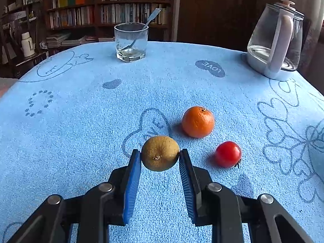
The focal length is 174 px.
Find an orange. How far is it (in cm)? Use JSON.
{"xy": [198, 121], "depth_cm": 19.4}
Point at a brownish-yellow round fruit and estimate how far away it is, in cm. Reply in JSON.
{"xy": [160, 152], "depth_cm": 11.4}
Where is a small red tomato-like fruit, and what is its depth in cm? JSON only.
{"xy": [228, 154], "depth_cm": 16.7}
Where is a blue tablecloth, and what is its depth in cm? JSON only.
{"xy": [71, 126], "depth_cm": 20.2}
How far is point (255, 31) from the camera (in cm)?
37.7
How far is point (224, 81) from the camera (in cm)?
31.7
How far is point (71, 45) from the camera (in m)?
1.827
